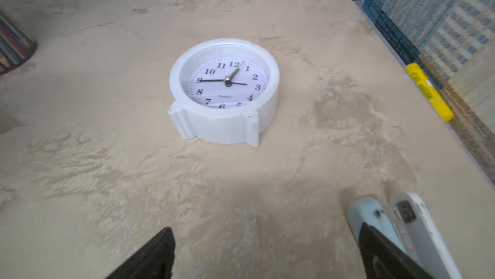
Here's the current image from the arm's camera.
Getting the TCP in line with the white clock at (225, 75) takes 49 mm left and 46 mm up.
The white clock at (225, 75) sits 208 mm from the camera.
